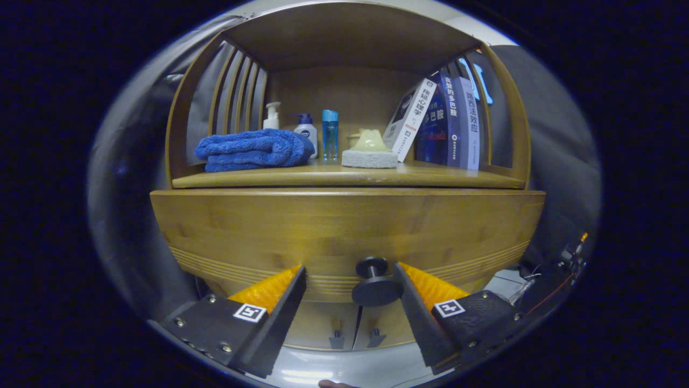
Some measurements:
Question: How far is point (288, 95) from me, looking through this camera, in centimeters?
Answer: It's 42.7 cm away.

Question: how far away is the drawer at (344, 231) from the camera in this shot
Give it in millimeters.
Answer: Roughly 134 mm from the viewpoint.

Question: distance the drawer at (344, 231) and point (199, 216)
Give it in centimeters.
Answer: They're about 14.6 cm apart.

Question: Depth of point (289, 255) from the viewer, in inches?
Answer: 5.5 in.

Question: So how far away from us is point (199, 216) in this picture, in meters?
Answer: Maybe 0.129 m.

